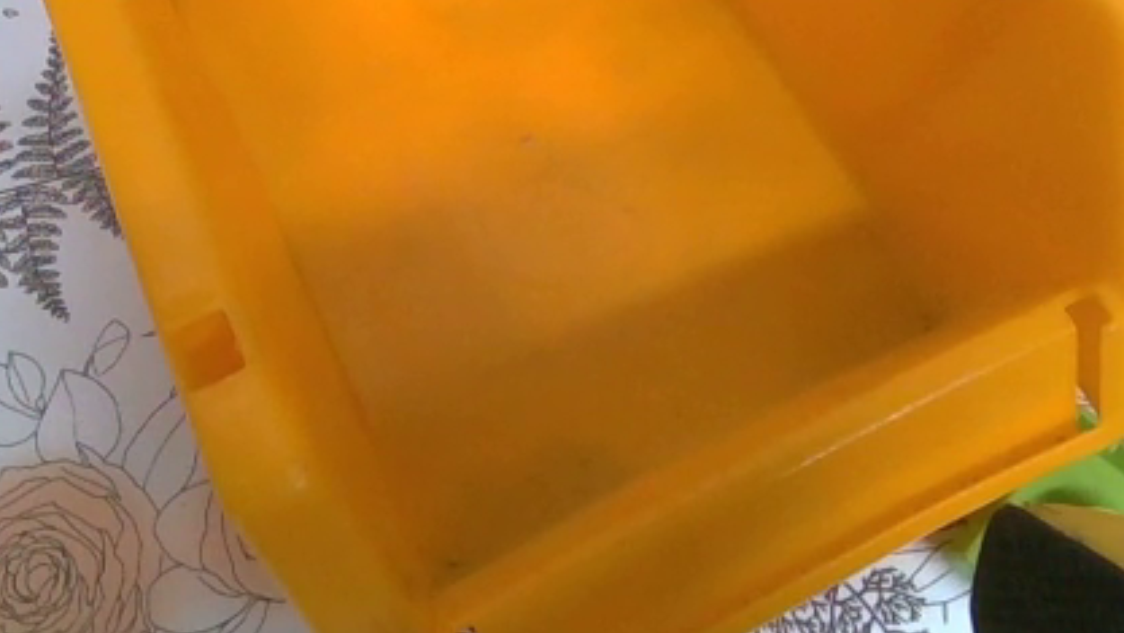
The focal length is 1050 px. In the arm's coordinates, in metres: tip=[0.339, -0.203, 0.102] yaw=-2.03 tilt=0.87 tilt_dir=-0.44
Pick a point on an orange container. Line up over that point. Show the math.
Orange container: at (645, 119)
Where the gripper would land: (478, 584)
Error right in the image ~ 0.033 m
Error up in the image ~ 0.084 m
Image right, in the arm's axes = (cos(yaw), sin(yaw)) = (cos(-2.03), sin(-2.03)) = (-0.443, -0.896)
Image up, in the arm's axes = (-sin(yaw), cos(yaw)) = (0.896, -0.443)
Move = error right * image right + error up * image up = 0.033 * (-0.443, -0.896) + 0.084 * (0.896, -0.443) = (0.061, -0.067) m
New position = tip + move = (0.339, -0.203) + (0.061, -0.067) = (0.400, -0.270) m
Distance to move = sqrt(0.061**2 + (-0.067)**2) = 0.091 m
Lined up already (within 0.02 m)? 0.091 >= 0.02, so no
